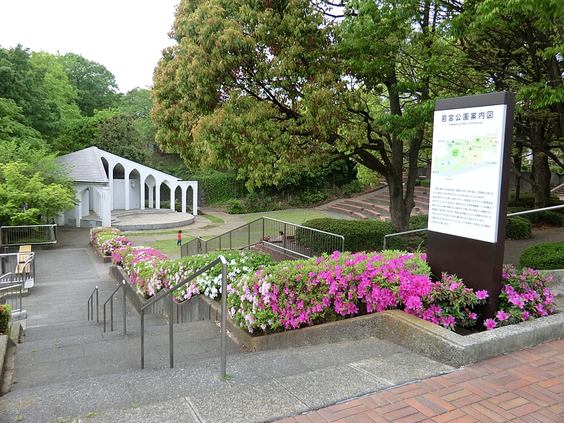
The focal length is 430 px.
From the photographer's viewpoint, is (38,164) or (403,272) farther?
(38,164)

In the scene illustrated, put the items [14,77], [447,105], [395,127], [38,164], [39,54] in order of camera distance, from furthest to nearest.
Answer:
[39,54] > [14,77] > [38,164] > [395,127] > [447,105]

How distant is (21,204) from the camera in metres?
18.8

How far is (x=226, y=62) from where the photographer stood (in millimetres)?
9992

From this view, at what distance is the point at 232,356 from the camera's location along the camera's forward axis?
16.6 feet

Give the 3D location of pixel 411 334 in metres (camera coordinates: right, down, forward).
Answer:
(1.30, 1.23, 4.30)

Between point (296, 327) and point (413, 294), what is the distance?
1.74 m

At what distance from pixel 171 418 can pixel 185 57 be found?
928 cm

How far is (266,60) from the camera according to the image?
10648mm

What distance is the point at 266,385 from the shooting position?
345 cm

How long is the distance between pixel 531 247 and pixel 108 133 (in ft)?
111

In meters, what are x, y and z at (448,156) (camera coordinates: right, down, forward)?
(1.90, -0.63, 4.89)

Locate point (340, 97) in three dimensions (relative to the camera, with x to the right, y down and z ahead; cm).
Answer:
(146, -287, 1077)

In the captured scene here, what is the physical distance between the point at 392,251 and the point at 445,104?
2.22m

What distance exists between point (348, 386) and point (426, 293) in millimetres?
1663

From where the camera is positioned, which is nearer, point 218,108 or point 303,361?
point 303,361

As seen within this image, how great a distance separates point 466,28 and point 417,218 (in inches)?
311

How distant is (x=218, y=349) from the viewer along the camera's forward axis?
6.14 m

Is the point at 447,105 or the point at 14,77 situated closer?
the point at 447,105

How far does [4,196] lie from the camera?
58.5 feet

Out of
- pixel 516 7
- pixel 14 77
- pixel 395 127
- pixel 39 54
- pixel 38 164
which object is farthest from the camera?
pixel 39 54

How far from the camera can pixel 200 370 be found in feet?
13.0

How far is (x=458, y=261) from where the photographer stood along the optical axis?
192 inches
